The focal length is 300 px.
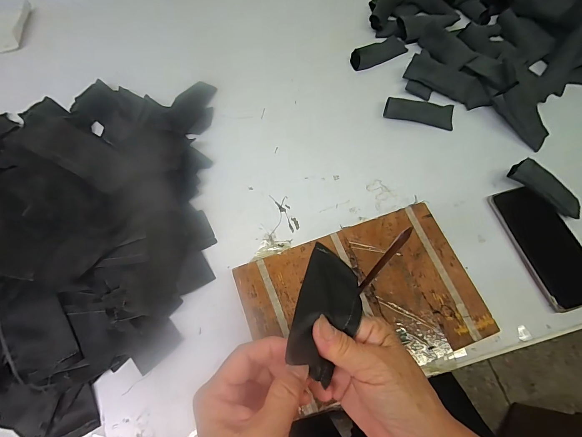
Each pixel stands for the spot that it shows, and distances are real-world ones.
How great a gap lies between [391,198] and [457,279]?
5.29 inches

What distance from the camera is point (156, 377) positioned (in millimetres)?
343

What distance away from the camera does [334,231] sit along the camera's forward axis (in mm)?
405

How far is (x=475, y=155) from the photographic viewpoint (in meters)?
0.45

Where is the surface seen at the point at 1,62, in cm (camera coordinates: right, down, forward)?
(-52.6, -28.3, 54.5)

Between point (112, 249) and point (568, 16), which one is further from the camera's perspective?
point (568, 16)

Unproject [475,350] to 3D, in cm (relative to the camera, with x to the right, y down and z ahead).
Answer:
(21.3, 15.3, 34.7)

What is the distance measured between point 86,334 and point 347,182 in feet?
1.23

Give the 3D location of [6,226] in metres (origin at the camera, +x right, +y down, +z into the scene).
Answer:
(-0.308, 0.008, 0.325)

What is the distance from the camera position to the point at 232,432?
17.4cm

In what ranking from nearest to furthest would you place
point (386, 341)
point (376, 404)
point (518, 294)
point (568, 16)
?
1. point (376, 404)
2. point (386, 341)
3. point (518, 294)
4. point (568, 16)

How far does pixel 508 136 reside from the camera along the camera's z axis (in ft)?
1.48

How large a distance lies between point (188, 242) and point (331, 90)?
13.60 inches

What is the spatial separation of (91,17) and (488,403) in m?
1.47

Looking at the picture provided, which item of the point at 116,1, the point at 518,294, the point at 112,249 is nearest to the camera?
the point at 112,249

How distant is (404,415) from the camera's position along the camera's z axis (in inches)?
7.57

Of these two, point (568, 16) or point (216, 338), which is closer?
point (216, 338)

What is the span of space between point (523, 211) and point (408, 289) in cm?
20.4

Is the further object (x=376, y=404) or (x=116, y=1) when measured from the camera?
(x=116, y=1)

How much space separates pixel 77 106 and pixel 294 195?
1.303 ft

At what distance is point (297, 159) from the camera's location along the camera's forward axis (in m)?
0.46

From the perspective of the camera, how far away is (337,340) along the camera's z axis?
213mm

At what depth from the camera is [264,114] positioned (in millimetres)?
492
